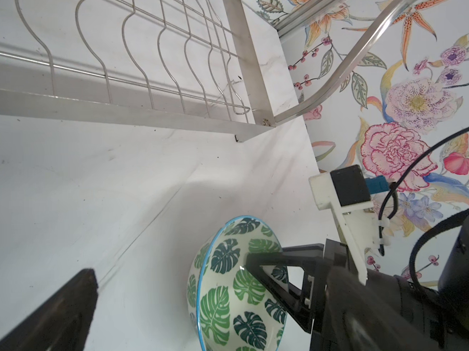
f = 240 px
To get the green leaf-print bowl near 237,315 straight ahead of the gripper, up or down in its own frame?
down
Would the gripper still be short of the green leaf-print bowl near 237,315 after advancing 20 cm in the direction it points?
no
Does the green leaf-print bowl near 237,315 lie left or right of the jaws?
right
